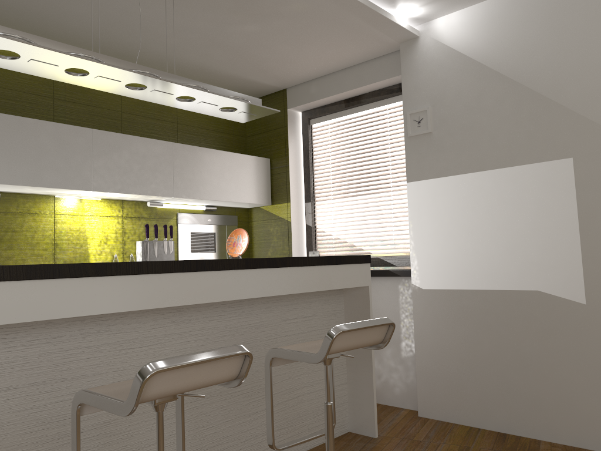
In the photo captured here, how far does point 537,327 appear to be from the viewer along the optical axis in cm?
312

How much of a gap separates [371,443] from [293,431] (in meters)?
0.51

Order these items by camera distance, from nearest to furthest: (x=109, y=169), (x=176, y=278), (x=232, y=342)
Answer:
(x=176, y=278), (x=232, y=342), (x=109, y=169)

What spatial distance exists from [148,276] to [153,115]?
252cm

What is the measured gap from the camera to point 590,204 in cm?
294

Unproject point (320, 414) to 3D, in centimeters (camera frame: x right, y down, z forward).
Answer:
(12, 115, 316)

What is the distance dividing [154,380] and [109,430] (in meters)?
0.94

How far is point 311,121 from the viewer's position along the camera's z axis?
15.6 feet

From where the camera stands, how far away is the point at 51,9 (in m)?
3.11

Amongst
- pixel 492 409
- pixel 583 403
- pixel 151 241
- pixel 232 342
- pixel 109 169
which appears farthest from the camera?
pixel 151 241

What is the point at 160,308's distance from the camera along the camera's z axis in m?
2.40

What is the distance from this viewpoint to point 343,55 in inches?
157

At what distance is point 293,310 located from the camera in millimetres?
3051

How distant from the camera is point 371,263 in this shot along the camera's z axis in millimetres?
4247

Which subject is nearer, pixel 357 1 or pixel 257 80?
pixel 357 1

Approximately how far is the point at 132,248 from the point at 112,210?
0.34m

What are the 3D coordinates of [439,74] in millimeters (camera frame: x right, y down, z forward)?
(960, -1037, 3585)

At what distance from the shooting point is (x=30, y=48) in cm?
205

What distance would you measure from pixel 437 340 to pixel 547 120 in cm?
157

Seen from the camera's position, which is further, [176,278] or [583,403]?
[583,403]

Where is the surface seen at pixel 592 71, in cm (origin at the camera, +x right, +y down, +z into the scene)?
(166, -87, 295)

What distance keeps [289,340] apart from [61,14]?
241cm

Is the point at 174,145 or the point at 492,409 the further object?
the point at 174,145
